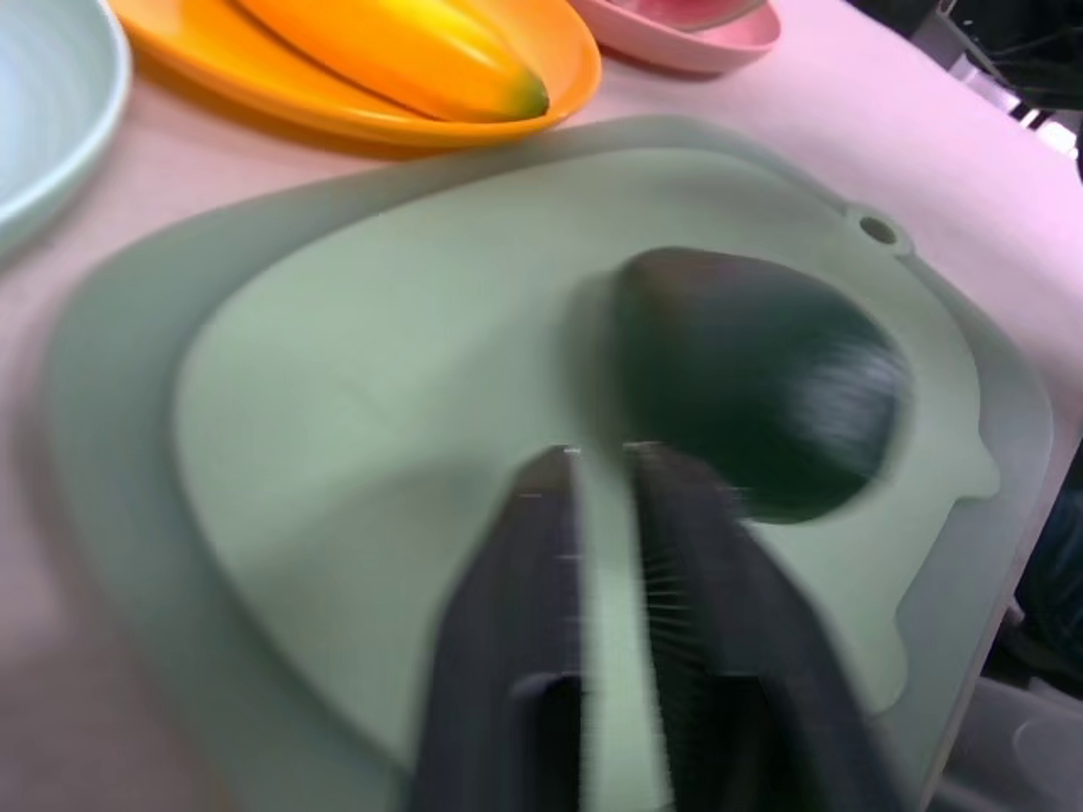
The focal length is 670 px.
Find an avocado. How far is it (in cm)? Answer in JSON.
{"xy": [762, 398], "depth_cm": 14.4}
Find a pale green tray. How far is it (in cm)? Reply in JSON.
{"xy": [340, 388], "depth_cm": 15.0}
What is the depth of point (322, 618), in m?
0.117
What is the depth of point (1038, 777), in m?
0.349
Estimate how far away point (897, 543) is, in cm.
18.1
